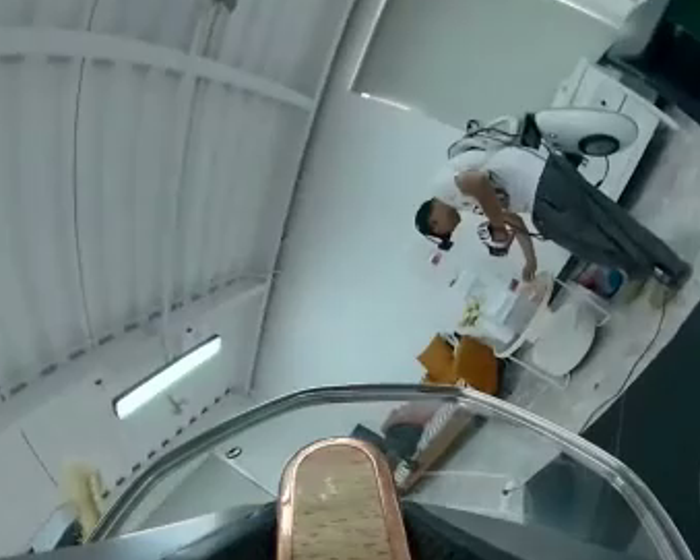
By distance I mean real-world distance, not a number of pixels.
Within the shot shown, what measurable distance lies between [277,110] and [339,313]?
82.33 inches

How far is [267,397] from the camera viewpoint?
423.1 centimetres

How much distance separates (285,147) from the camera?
3.067 meters

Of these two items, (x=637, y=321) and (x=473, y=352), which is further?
(x=473, y=352)

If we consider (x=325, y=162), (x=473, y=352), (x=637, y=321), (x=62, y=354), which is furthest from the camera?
(x=325, y=162)

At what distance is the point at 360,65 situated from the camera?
2822 millimetres

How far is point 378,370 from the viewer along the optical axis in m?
3.384

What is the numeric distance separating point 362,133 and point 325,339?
2220 millimetres

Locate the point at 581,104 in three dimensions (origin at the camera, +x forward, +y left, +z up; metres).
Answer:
(1.786, -1.524, 1.262)

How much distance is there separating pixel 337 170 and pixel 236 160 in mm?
975

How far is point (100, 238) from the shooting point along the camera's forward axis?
1708mm

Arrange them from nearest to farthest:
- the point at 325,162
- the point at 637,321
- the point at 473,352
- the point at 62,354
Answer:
1. the point at 637,321
2. the point at 62,354
3. the point at 473,352
4. the point at 325,162

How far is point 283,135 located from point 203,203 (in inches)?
42.54

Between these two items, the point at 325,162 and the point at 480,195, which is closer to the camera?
the point at 480,195

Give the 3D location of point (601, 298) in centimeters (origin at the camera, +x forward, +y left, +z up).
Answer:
(166.0, -156.9, -4.2)

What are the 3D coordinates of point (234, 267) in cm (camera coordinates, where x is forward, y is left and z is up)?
(322.0, 121.3, 15.8)

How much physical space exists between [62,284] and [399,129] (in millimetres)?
2853

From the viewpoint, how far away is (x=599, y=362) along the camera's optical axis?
1381mm

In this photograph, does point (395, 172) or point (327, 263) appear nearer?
point (395, 172)

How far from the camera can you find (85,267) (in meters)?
1.671

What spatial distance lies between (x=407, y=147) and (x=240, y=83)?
1.476 meters

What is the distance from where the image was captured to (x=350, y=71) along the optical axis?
9.391 ft

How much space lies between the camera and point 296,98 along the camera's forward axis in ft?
8.566
